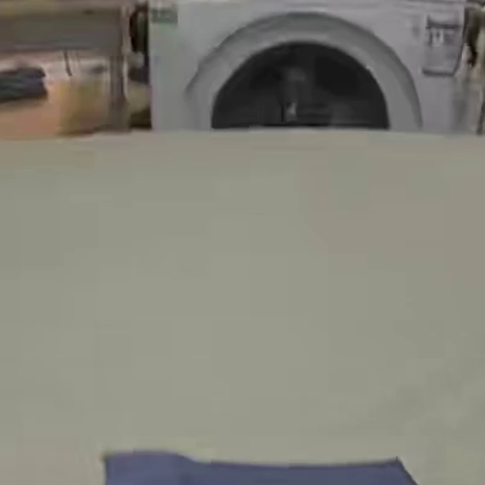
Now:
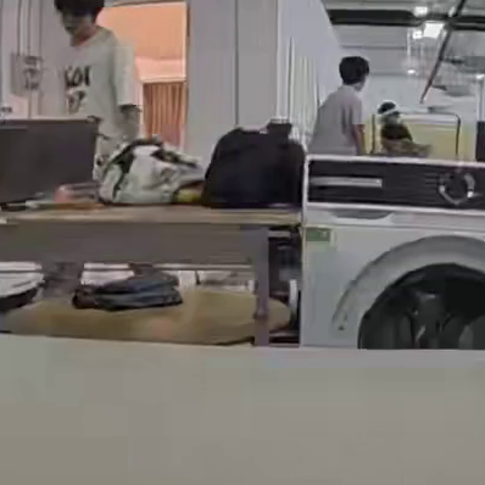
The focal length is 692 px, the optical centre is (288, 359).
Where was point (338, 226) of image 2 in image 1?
[184, 5]
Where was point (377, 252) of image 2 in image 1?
[228, 31]
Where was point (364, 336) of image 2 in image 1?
[220, 117]
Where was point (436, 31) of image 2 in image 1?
out of view
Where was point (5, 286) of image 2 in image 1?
out of view
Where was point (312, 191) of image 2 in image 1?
out of view
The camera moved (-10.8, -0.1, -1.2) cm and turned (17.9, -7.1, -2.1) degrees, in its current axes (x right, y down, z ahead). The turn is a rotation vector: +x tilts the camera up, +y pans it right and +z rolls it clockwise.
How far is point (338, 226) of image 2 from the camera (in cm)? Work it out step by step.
Match in image 1: (184, 5)
Lens distortion: too large to triangulate
Depth: about 130.9 cm
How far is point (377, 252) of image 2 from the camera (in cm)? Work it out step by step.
Match in image 1: (228, 31)
Lens distortion: too large to triangulate
Depth: about 131.4 cm
